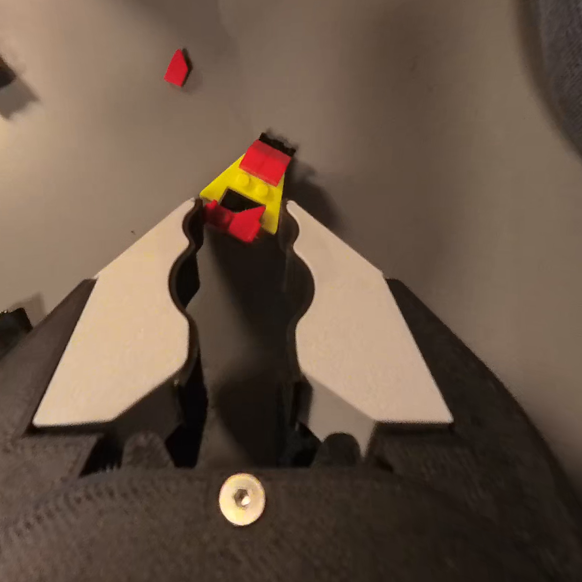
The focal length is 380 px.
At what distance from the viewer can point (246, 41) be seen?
0.513ft

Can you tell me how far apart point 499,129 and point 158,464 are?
187 millimetres

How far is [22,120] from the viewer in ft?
0.457

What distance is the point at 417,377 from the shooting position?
7.7 cm

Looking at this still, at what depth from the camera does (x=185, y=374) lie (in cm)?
7.2

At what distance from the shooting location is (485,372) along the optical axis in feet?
0.263

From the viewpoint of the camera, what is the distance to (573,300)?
0.561 feet

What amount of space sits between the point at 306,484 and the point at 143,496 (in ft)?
0.072

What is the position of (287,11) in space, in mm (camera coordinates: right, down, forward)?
(-3, -130, 160)

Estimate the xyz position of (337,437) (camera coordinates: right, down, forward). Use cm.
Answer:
(0.6, 2.3, 6.6)

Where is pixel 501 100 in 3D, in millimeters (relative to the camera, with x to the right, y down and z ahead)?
(92, -87, 173)

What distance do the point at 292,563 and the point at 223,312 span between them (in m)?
0.106

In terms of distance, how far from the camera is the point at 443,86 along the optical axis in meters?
0.169

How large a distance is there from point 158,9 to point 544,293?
8.19 inches

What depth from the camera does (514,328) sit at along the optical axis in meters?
0.167

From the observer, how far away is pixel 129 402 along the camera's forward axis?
0.216 feet
